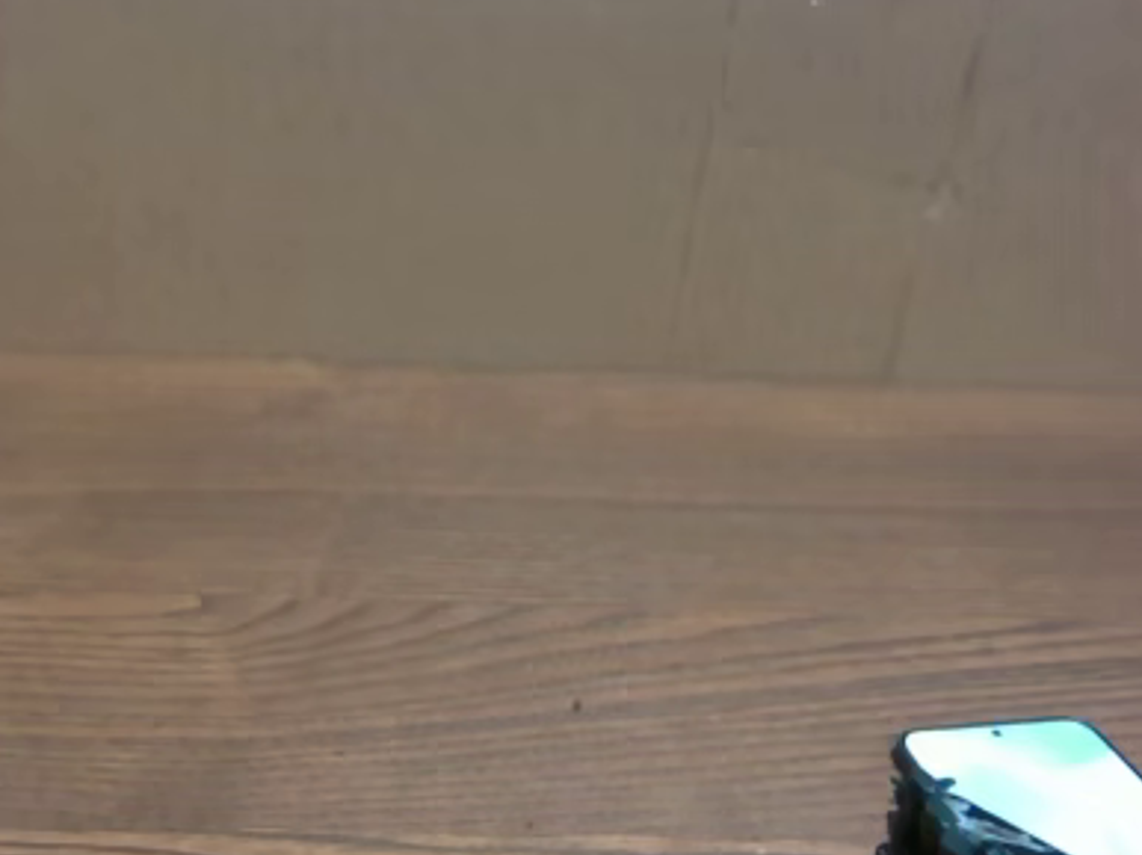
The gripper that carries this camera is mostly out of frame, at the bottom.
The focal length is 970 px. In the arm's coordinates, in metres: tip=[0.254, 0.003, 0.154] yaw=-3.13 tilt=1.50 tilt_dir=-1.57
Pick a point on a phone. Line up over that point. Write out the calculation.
Phone: at (1034, 770)
Going straight down, the gripper lands: below the picture
Gap right in the picture ≈ 0.212 m
Gap up in the picture ≈ 0.167 m
Picture right, in the arm's axes = (cos(yaw), sin(yaw)) = (cos(-3.13), sin(-3.13)) = (-1.000, -0.012)
Picture up, in the arm's axes = (-sin(yaw), cos(yaw)) = (0.012, -1.000)
Move = gap right * picture right + gap up * picture up = 0.212 * (-1.000, -0.012) + 0.167 * (0.012, -1.000) = (-0.210, -0.170) m
Target = tip + move = (0.254, 0.003) + (-0.210, -0.170) = (0.044, -0.167) m
Length of the move = sqrt((-0.210)^2 + (-0.170)^2) = 0.270 m
Lined up before the move (within 0.02 m)? 0.270 >= 0.02, so no
